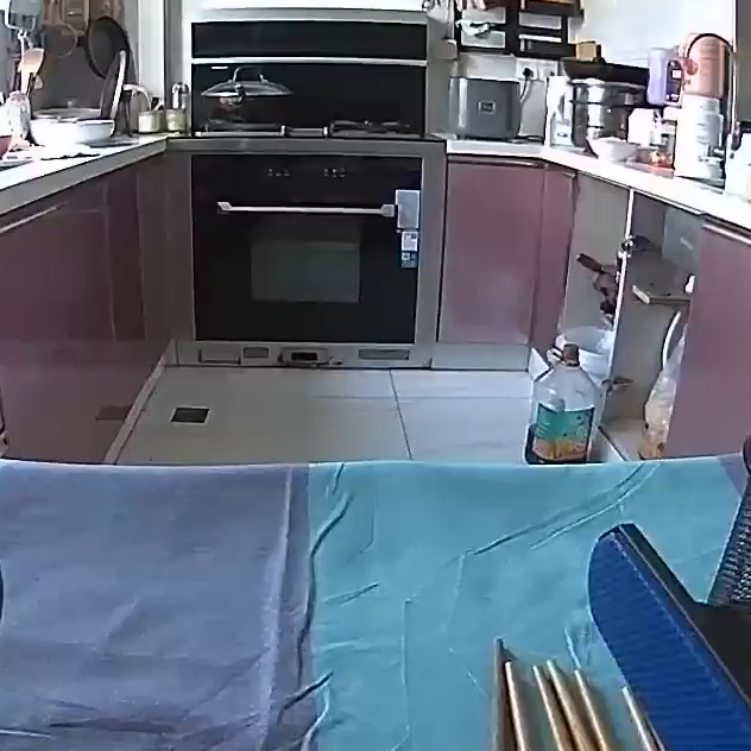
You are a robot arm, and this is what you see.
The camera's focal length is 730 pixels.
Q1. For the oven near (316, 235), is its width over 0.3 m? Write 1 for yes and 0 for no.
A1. 1

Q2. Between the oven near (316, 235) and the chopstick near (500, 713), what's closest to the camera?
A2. It looks like the chopstick is nearer.

